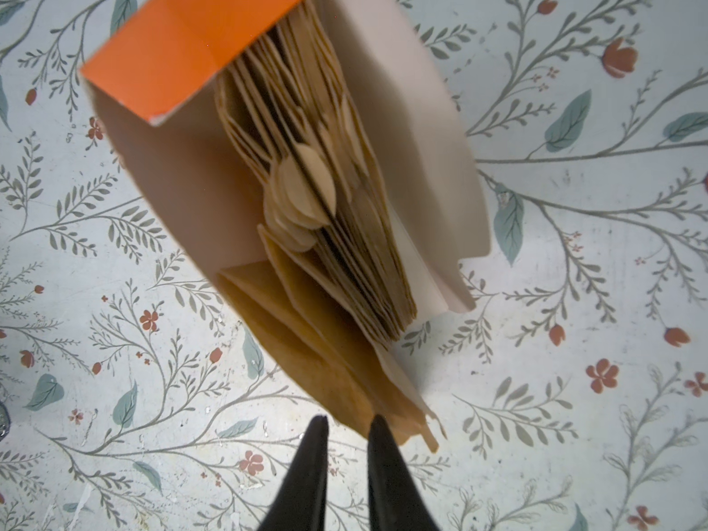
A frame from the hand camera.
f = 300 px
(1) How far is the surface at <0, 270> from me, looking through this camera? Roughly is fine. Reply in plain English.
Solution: The distance between the camera and the surface at <0, 270> comes out to 197 millimeters.
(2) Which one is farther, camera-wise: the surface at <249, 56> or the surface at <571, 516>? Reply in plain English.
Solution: Of the surface at <249, 56> and the surface at <571, 516>, the more remote from the camera is the surface at <571, 516>.
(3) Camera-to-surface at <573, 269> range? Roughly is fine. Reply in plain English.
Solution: The range from the camera to the surface at <573, 269> is 161 millimeters.
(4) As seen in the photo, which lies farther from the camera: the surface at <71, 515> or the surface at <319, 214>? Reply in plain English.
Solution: Comparing how far the surface at <71, 515> and the surface at <319, 214> are from the camera, the farther is the surface at <71, 515>.
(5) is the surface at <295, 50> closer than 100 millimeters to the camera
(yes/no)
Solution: Yes.
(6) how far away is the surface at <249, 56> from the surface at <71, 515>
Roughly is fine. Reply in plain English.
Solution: The Euclidean distance from the surface at <71, 515> to the surface at <249, 56> measures 311 millimeters.
